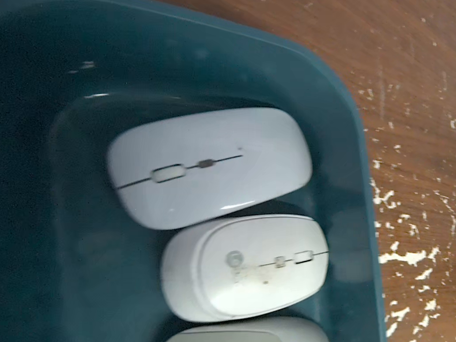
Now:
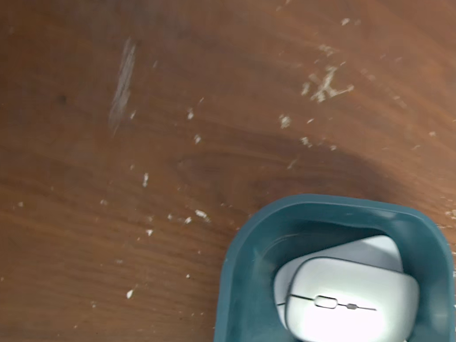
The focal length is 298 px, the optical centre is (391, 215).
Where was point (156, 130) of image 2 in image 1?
out of view
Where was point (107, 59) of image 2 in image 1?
out of view
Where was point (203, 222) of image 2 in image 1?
out of view
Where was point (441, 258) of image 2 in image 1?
[345, 116]
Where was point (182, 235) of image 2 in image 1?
out of view
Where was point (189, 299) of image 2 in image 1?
out of view
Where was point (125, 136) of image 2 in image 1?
out of view
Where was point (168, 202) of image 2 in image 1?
out of view
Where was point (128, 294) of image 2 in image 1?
out of view
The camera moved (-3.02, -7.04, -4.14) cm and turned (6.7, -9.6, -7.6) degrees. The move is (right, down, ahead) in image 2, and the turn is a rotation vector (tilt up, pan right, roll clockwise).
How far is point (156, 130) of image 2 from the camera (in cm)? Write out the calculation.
Match in image 1: out of view, so can't triangulate
Estimated depth ≈ 20.3 cm
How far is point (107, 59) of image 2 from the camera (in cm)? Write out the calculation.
Match in image 1: out of view, so can't triangulate
Estimated depth ≈ 19.4 cm
